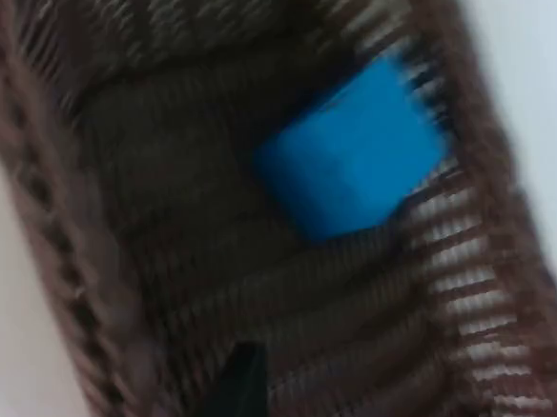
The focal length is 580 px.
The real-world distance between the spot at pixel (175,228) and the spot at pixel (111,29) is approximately 84 mm.
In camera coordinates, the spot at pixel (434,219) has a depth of 280 mm.
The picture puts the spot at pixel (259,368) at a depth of 97 mm.
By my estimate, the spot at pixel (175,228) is 252 mm from the camera.
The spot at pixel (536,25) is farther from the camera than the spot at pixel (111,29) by 129 mm.
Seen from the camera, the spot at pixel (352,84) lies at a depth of 229 mm.
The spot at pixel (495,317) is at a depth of 268 mm.
